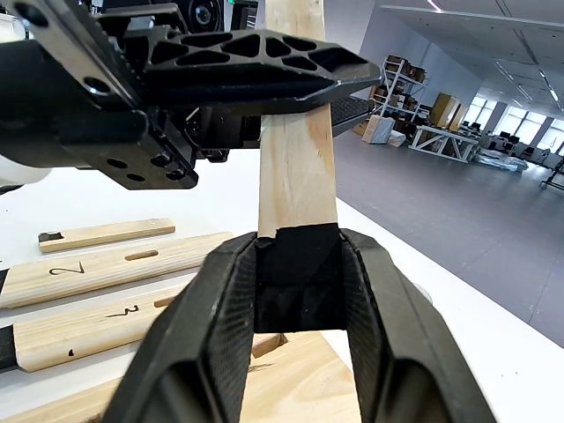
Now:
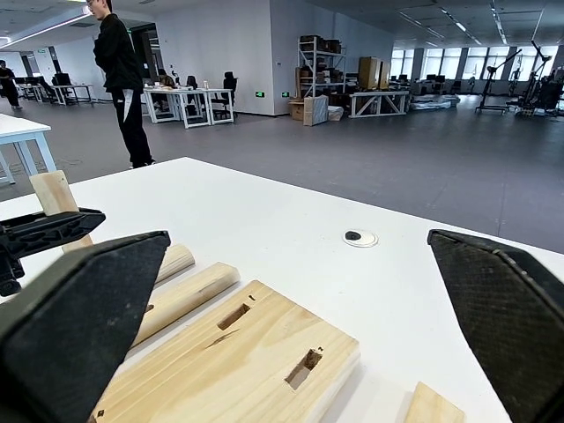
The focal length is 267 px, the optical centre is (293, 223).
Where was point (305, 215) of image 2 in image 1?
hidden
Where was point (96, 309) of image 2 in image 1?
on the gripper
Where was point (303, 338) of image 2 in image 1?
[342, 407]
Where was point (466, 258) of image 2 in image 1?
on the gripper
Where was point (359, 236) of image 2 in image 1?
hidden
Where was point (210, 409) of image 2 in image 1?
out of view
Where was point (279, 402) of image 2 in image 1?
out of view
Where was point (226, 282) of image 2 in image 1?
hidden
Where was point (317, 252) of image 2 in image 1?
hidden
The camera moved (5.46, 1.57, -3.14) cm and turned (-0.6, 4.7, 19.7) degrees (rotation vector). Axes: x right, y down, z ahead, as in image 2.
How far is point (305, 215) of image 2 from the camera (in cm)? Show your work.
Match in image 1: hidden, so can't triangulate
Depth by eye ≈ 51.1 cm
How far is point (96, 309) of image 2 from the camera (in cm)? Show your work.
Match in image 1: it moves with the camera, so can't triangulate
Depth by eye ≈ 6.1 cm
